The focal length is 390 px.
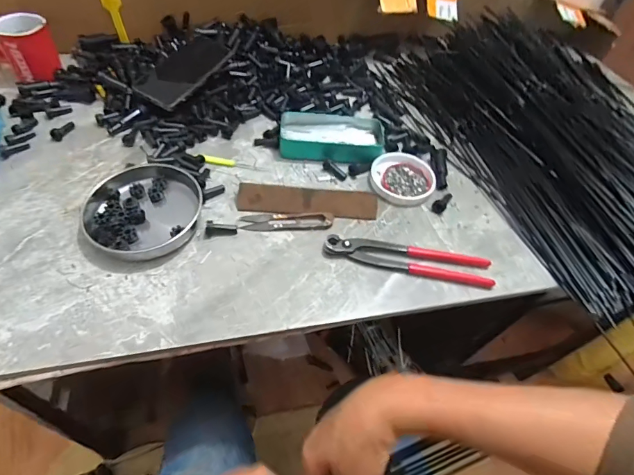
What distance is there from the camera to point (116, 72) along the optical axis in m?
0.632

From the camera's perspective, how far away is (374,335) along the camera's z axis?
120.3 centimetres

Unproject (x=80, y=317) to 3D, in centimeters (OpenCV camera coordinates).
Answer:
(-24.8, 8.4, 39.1)

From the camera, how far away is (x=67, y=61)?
2.221 ft

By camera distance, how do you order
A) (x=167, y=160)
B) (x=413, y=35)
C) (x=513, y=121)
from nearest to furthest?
(x=167, y=160) < (x=513, y=121) < (x=413, y=35)

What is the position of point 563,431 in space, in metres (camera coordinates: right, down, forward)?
(0.166, 0.131, 0.283)

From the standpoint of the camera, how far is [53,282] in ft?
1.345

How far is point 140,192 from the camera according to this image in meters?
0.493

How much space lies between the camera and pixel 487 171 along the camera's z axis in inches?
23.47

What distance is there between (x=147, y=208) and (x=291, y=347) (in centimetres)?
78.1

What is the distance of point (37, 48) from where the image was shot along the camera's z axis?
591 mm

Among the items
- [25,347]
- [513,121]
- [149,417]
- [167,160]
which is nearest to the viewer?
[25,347]

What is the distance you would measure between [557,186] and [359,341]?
2.568ft

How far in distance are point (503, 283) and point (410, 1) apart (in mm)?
548

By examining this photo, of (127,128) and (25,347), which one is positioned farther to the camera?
(127,128)

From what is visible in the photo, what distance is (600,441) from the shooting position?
0.902 ft

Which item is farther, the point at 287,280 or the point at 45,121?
the point at 45,121

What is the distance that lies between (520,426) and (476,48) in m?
0.660

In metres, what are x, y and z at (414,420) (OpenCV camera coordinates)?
(0.072, 0.136, 0.302)

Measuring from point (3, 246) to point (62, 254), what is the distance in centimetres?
7.4

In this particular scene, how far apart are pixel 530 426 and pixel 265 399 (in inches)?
37.79

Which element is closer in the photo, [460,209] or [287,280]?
[287,280]

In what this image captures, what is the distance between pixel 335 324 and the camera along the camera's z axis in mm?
431
